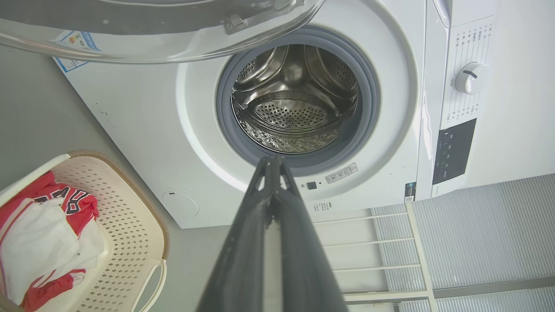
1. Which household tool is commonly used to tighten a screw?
A screwdriver
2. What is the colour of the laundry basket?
Cream or beige
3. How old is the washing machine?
The age of the washing machine cannot be determined from the photo.
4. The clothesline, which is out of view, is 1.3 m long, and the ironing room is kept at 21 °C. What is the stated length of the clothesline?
1.3 m
5. In this picture, how far from the camera is the point at (369, 118)?
About 44.4 cm
6. How far does the camera sit from the open drum at (295, 104)?
About 85.4 cm
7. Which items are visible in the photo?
The photo shows a front-loading washing machine with its door open, a basket holding clothes, a light-coloured rack and part of a gripper.
